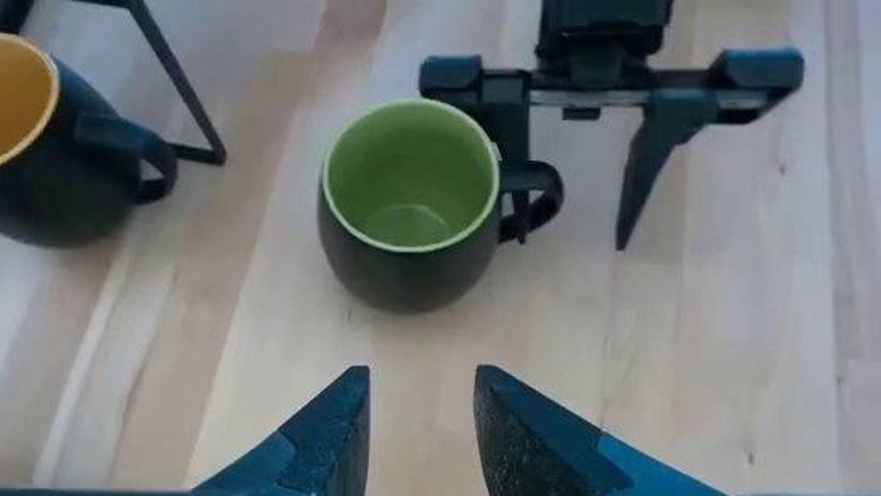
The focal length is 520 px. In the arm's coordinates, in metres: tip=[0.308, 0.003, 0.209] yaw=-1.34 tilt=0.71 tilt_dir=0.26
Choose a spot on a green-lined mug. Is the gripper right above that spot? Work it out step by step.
Green-lined mug: pixel (416, 174)
Where the gripper would land: (399, 453)
Offset right in the image ≈ 0.011 m
Offset up in the image ≈ 0.152 m
Image right, in the arm's axes = (cos(yaw), sin(yaw)) = (cos(-1.34), sin(-1.34)) = (0.229, -0.973)
Image up, in the arm's axes = (-sin(yaw), cos(yaw)) = (0.973, 0.229)
Move = offset right · image right + offset up · image up = 0.011 · (0.229, -0.973) + 0.152 · (0.973, 0.229) = (0.150, 0.024) m
Target = tip + move = (0.308, 0.003) + (0.150, 0.024) = (0.458, 0.027) m
Length of the move = √(0.150² + 0.024²) = 0.152 m
Lined up (within 0.02 m)? 0.152 ≥ 0.02, so no
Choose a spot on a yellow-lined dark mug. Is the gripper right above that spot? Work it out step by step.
Yellow-lined dark mug: pixel (23, 145)
Where the gripper would land: (399, 453)
Offset right in the image ≈ -0.188 m
Offset up in the image ≈ 0.140 m
Image right, in the arm's axes = (cos(yaw), sin(yaw)) = (cos(-1.34), sin(-1.34)) = (0.229, -0.973)
Image up, in the arm's axes = (-sin(yaw), cos(yaw)) = (0.973, 0.229)
Move = offset right · image right + offset up · image up = -0.188 · (0.229, -0.973) + 0.140 · (0.973, 0.229) = (0.093, 0.215) m
Target = tip + move = (0.308, 0.003) + (0.093, 0.215) = (0.401, 0.218) m
Length of the move = √(0.093² + 0.215²) = 0.234 m
Lined up (within 0.02 m)? 0.234 ≥ 0.02, so no
